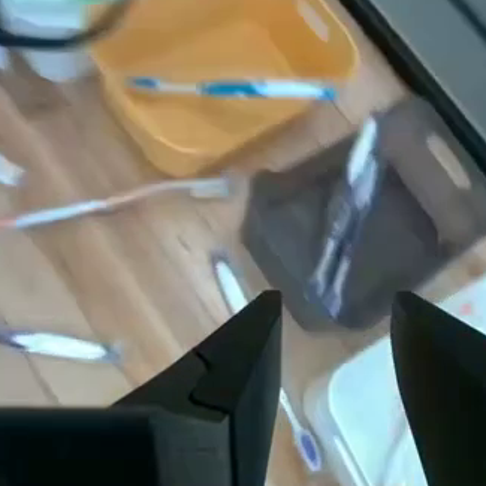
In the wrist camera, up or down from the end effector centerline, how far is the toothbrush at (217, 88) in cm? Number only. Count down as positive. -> -1.9
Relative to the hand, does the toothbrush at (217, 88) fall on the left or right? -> left
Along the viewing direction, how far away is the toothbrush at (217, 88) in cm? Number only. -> 43.2
